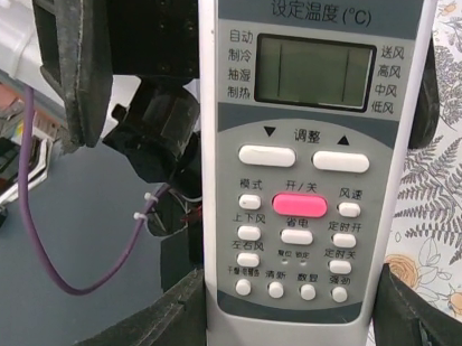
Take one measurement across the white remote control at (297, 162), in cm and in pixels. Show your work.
Actual size ≈ 5.0 cm
Endpoints: (203, 162), (402, 162)
Apparent size = 402 - 203 = 199 px
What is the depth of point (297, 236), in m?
0.12
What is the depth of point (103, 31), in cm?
11.3
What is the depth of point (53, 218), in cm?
66.3
